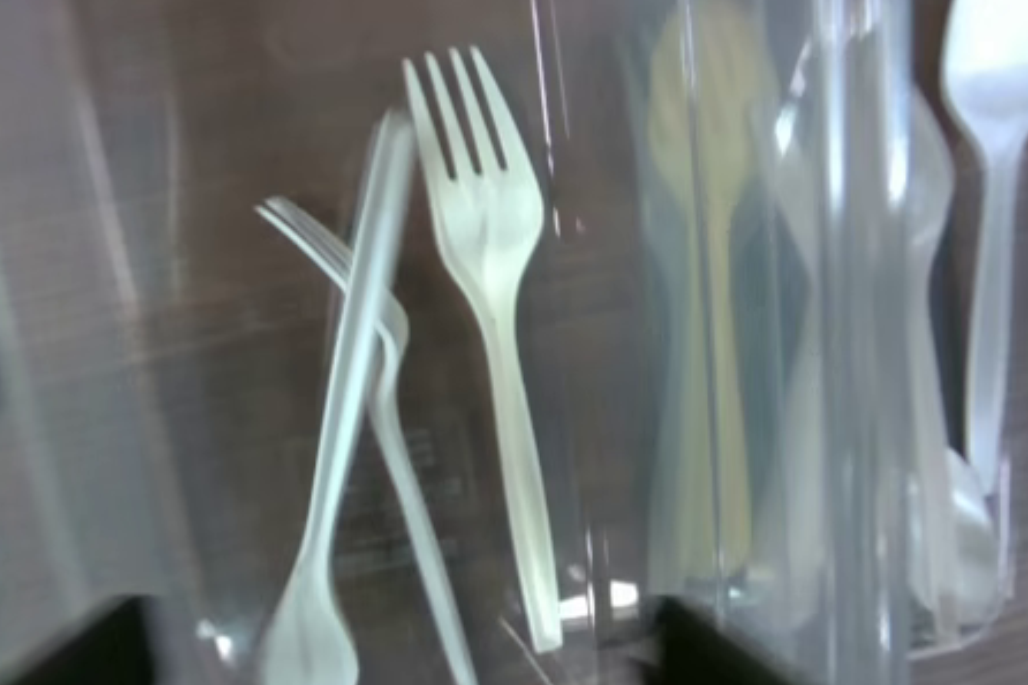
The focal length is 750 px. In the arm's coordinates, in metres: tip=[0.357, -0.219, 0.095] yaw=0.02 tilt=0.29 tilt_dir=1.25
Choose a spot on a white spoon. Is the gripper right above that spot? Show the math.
White spoon: at (1015, 28)
Spot straight below the gripper: (366, 420)
Error right in the image ≈ 0.158 m
Error up in the image ≈ 0.099 m
Image right, in the arm's axes = (cos(yaw), sin(yaw)) = (cos(0.02), sin(0.02)) = (1.000, 0.020)
Image up, in the arm's axes = (-sin(yaw), cos(yaw)) = (-0.020, 1.000)
Move = error right · image right + error up · image up = 0.158 · (1.000, 0.020) + 0.099 · (-0.020, 1.000) = (0.156, 0.102) m
New position = tip + move = (0.357, -0.219) + (0.156, 0.102) = (0.513, -0.117) m
Distance to move = √(0.156² + 0.102²) = 0.186 m
Lined up (within 0.02 m)? 0.186 ≥ 0.02, so no
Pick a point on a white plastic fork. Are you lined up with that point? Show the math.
White plastic fork: at (487, 204)
Spot straight below the gripper: (366, 420)
Error right in the image ≈ 0.031 m
Error up in the image ≈ 0.056 m
Image right, in the arm's axes = (cos(yaw), sin(yaw)) = (cos(0.02), sin(0.02)) = (1.000, 0.020)
Image up, in the arm's axes = (-sin(yaw), cos(yaw)) = (-0.020, 1.000)
Move = error right · image right + error up · image up = 0.031 · (1.000, 0.020) + 0.056 · (-0.020, 1.000) = (0.030, 0.057) m
New position = tip + move = (0.357, -0.219) + (0.030, 0.057) = (0.387, -0.162) m
Distance to move = √(0.030² + 0.057²) = 0.064 m
Lined up (within 0.02 m)? 0.064 ≥ 0.02, so no
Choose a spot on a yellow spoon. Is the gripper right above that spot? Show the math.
Yellow spoon: at (734, 63)
Spot straight below the gripper: (366, 420)
Error right in the image ≈ 0.094 m
Error up in the image ≈ 0.092 m
Image right, in the arm's axes = (cos(yaw), sin(yaw)) = (cos(0.02), sin(0.02)) = (1.000, 0.020)
Image up, in the arm's axes = (-sin(yaw), cos(yaw)) = (-0.020, 1.000)
Move = error right · image right + error up · image up = 0.094 · (1.000, 0.020) + 0.092 · (-0.020, 1.000) = (0.092, 0.094) m
New position = tip + move = (0.357, -0.219) + (0.092, 0.094) = (0.449, -0.125) m
Distance to move = √(0.092² + 0.094²) = 0.132 m
Lined up (within 0.02 m)? 0.132 ≥ 0.02, so no
